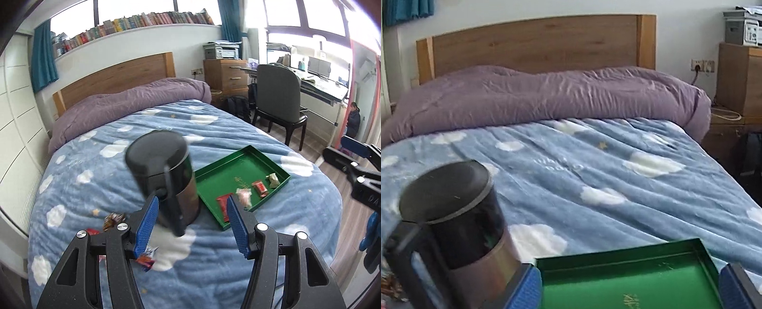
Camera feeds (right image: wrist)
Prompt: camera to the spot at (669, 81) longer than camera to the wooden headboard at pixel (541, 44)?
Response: No.

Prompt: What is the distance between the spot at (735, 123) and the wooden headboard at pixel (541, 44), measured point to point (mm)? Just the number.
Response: 1254

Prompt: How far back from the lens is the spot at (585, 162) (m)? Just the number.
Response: 0.908

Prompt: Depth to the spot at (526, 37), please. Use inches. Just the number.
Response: 69.8

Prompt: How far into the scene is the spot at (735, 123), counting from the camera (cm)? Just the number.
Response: 155.9

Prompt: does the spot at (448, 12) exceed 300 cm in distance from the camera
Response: No.

